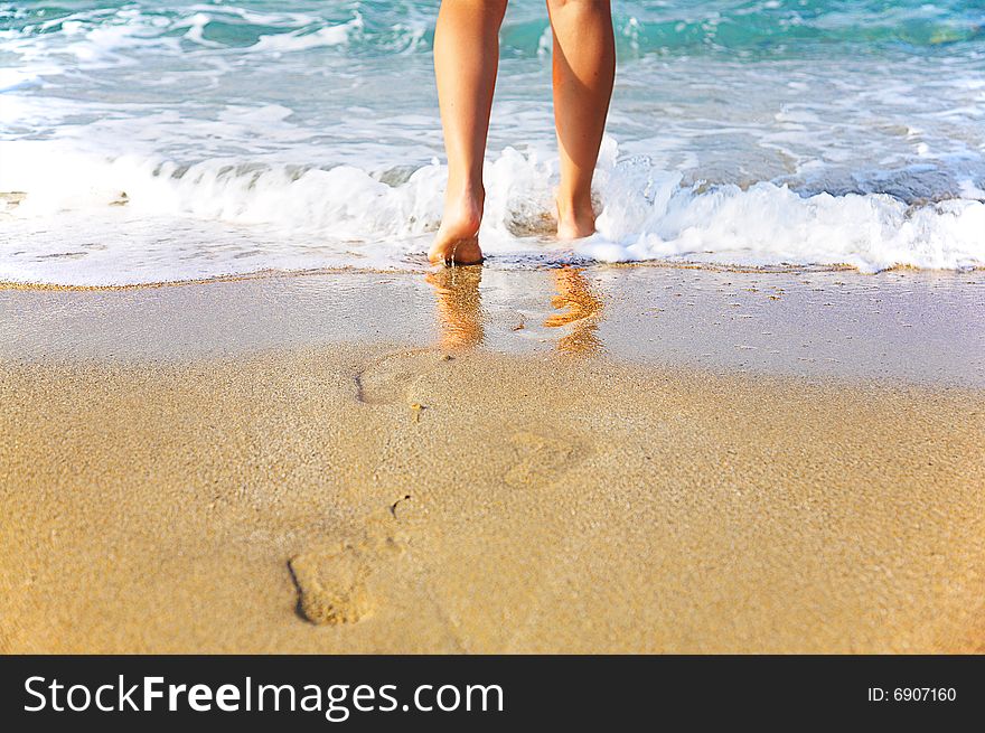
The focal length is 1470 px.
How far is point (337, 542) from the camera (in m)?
1.78
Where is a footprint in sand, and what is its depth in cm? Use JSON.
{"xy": [344, 574], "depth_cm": 172.9}
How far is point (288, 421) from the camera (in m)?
2.03
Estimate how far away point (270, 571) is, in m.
1.73
